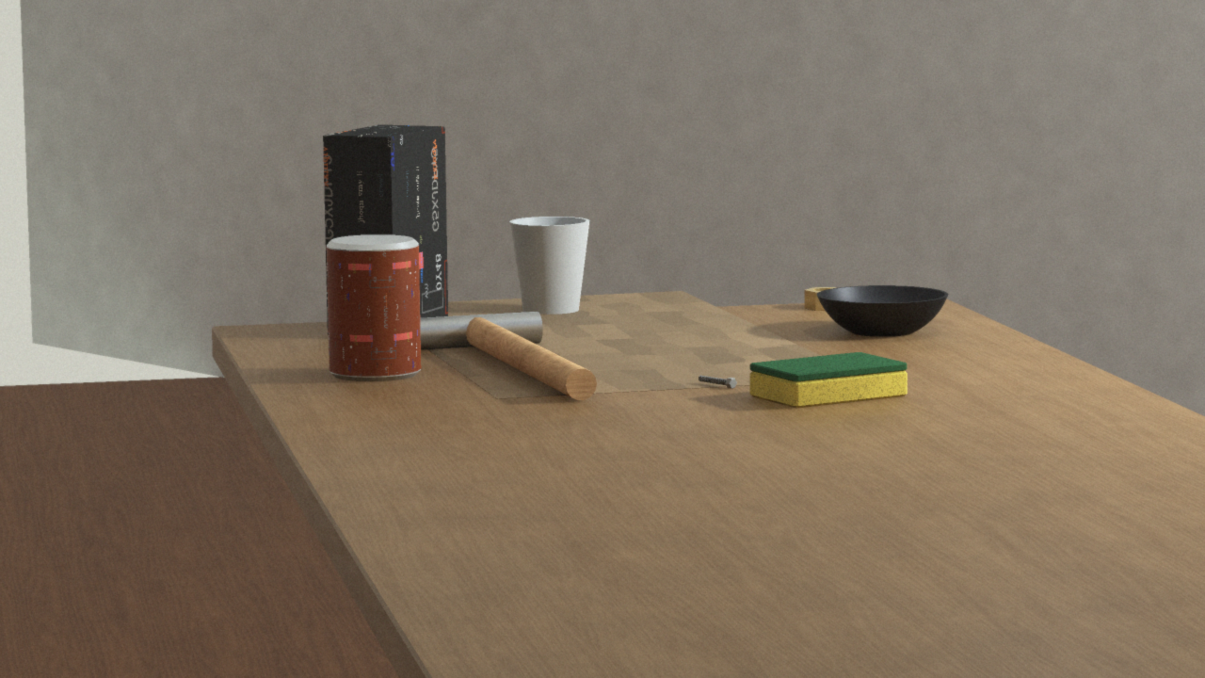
Q1. The cup at (550, 262) closer than the sponge at (827, 379)?
A1. No.

Q2. Report the depth value at the surface at (21, 596). Answer in metres.
A2. The distance from the camera to the surface at (21, 596) is 5.32 m.

Q3. distance from the cup at (550, 262) to the bowl at (882, 308)? Answer in metres.
A3. distance from the cup at (550, 262) to the bowl at (882, 308) is roughly 0.34 m

Q4. Range to the surface at (533, 261)? Answer in metres.
A4. The camera sees the surface at (533, 261) at a depth of 3.12 m.

Q5. how far away is the bowl at (882, 308) from the camera in this shot
Answer in metres.
A5. The distance from the camera to the bowl at (882, 308) comes out to 2.94 m.

Q6. For this photo, is the surface at (456, 269) or the hammer at (510, 347) closer to the camera?
A6. Of the hammer at (510, 347) and the surface at (456, 269), the one nearer the lens is the hammer at (510, 347).

Q7. Estimate depth: the surface at (480, 315). Answer in metres.
A7. In this image, the depth of the surface at (480, 315) is roughly 2.94 m.

